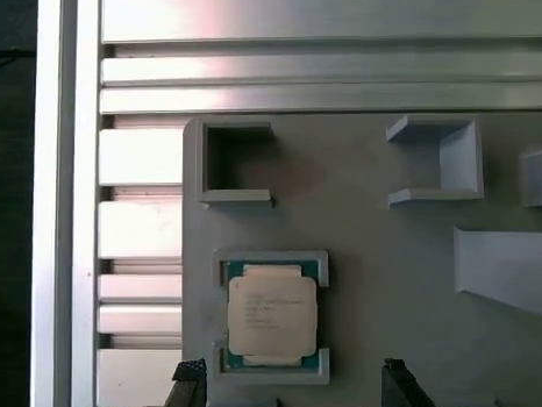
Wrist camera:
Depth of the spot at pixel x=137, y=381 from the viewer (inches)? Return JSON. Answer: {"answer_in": 10}
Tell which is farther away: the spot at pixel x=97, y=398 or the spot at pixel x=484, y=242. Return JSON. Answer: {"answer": "spot at pixel x=97, y=398"}
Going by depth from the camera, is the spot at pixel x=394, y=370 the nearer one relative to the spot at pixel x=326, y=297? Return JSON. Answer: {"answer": true}
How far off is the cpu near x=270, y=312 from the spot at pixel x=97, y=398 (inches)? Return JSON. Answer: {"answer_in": 4}
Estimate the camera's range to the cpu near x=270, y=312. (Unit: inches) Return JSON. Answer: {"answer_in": 9}
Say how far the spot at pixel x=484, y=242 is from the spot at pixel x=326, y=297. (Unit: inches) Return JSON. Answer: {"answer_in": 3}
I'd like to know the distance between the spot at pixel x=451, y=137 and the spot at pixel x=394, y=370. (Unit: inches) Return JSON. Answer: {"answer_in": 5}
